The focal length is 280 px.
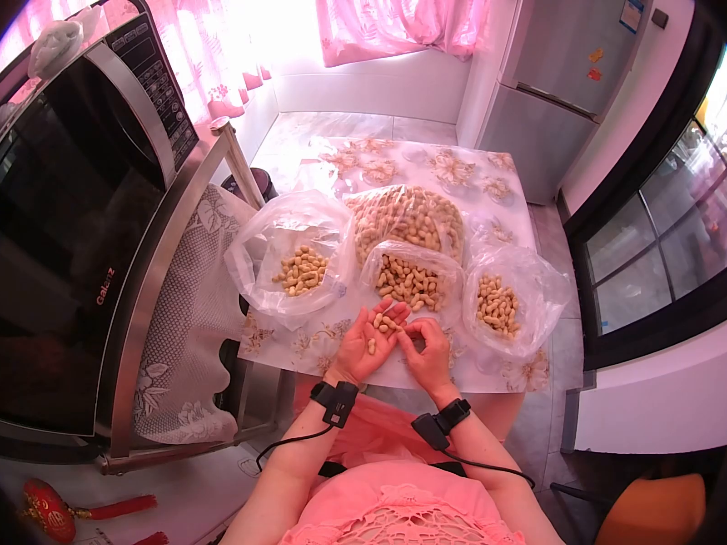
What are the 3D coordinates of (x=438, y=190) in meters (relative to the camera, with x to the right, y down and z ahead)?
(0.181, -0.197, 0.631)

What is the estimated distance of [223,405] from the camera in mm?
532

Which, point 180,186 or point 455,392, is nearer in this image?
point 180,186

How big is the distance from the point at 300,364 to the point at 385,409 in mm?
197

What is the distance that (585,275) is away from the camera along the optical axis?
3.522ft

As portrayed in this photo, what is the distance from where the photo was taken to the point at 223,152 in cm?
40.5

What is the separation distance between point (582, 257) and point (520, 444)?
95.8 cm

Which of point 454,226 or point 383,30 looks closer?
point 454,226

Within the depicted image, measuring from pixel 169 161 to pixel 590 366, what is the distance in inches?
59.14

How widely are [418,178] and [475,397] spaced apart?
1.707 ft

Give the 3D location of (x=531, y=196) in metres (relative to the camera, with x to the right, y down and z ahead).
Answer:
(0.971, -0.434, 1.350)

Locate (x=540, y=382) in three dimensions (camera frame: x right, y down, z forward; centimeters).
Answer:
(35.4, 22.2, 44.3)

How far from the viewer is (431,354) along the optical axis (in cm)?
42.1

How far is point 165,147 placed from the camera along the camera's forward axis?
0.249 meters

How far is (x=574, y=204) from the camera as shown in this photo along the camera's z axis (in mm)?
1160

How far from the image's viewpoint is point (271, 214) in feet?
1.642

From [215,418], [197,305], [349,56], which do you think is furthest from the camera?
[349,56]

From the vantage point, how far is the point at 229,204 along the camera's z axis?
0.478m

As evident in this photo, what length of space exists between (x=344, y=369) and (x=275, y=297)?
0.566ft

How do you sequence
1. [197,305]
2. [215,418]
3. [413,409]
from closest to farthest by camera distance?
[197,305] → [215,418] → [413,409]

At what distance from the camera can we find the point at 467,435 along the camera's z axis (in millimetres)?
356

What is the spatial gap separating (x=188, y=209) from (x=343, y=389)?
0.351m

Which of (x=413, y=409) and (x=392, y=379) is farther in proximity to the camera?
(x=413, y=409)
